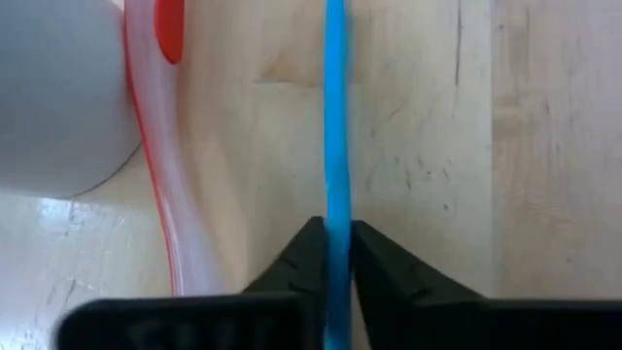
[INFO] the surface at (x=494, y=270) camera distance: 9.9 centimetres
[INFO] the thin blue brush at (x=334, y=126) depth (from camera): 11.1 centimetres
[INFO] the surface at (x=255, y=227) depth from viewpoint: 11.5 centimetres
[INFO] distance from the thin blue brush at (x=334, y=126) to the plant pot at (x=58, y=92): 8.8 centimetres
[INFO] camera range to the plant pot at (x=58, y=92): 9.6 centimetres
